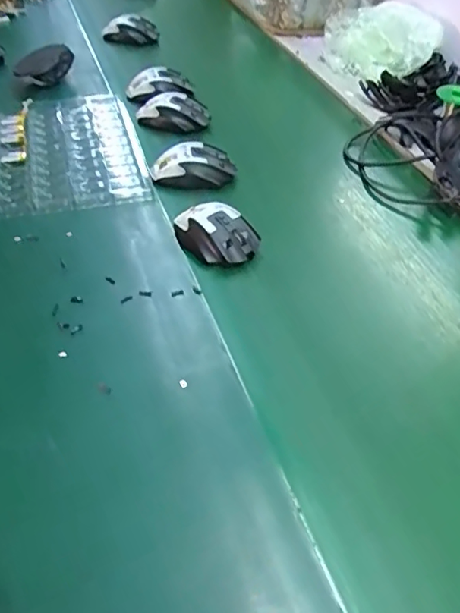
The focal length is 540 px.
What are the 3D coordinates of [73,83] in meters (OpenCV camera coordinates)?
(-0.277, -0.396, 0.970)

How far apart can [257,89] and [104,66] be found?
18.90 inches

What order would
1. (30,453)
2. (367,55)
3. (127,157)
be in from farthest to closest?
(367,55) → (127,157) → (30,453)

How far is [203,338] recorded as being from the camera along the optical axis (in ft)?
1.739

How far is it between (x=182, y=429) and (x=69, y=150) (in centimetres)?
49.0

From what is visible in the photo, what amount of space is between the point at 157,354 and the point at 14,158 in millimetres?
416

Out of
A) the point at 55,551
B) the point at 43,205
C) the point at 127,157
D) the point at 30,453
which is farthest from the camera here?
the point at 127,157

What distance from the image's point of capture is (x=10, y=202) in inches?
26.85

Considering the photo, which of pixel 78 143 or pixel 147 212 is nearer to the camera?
pixel 147 212

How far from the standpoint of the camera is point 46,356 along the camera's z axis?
513 millimetres

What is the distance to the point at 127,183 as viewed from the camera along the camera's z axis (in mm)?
730

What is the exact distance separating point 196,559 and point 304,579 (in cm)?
8.1

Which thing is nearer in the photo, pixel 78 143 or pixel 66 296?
pixel 66 296

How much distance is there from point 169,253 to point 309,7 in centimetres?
89.4

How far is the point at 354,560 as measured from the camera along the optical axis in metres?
0.937

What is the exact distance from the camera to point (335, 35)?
3.711ft

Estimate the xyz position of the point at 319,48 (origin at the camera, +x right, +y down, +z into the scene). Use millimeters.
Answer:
(192, -553, 1155)

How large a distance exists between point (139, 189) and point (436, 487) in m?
0.686

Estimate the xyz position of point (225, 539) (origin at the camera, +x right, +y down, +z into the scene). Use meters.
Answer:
(-0.003, 0.179, 0.412)

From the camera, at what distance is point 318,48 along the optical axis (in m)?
1.155

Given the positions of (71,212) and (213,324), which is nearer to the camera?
(213,324)

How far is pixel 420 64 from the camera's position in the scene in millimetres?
991

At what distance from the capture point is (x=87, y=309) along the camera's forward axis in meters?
0.566
